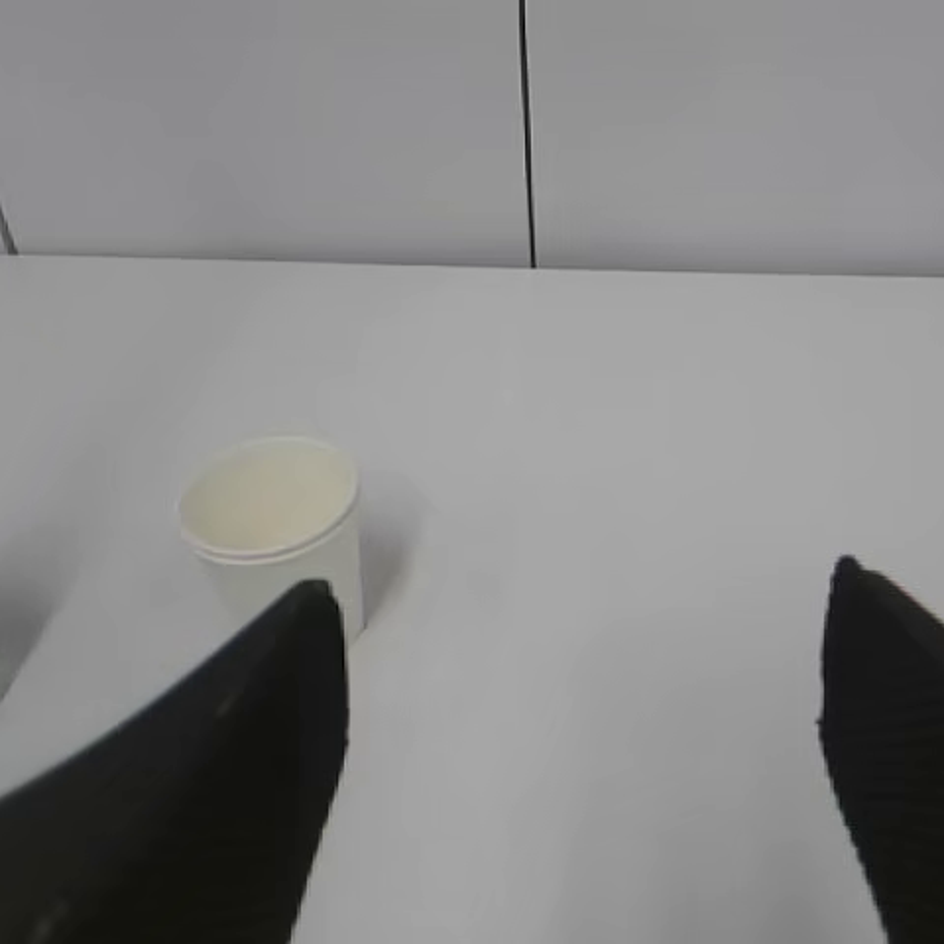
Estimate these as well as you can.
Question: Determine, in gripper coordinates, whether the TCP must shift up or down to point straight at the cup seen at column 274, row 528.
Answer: down

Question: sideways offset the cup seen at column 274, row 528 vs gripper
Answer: left 0.137 m

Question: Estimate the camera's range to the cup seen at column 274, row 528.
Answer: approximately 0.442 m

